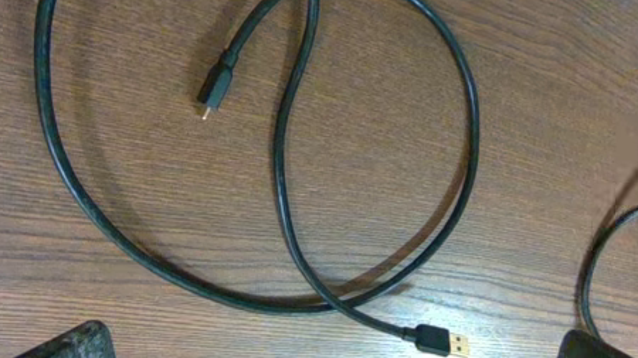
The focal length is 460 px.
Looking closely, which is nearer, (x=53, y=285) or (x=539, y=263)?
(x=53, y=285)

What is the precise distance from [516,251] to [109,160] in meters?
0.254

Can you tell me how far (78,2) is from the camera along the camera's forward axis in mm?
205

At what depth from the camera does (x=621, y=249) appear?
0.337m

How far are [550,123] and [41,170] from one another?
11.44 inches

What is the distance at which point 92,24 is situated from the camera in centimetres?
20.8

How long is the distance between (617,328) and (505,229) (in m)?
0.154

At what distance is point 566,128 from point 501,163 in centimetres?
5.6

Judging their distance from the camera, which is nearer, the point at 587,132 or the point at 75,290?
the point at 75,290

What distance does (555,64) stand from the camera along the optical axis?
0.946 ft

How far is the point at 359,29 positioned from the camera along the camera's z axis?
0.804 feet

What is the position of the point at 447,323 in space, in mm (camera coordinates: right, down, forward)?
(85, 96, 297)

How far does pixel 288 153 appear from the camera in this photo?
24.5 cm

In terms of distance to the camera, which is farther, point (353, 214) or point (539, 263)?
point (539, 263)

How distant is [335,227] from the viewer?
260 millimetres

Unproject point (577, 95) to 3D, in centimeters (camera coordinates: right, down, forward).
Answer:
(17.3, -5.6, 29.8)

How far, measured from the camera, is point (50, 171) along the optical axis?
21.3 centimetres
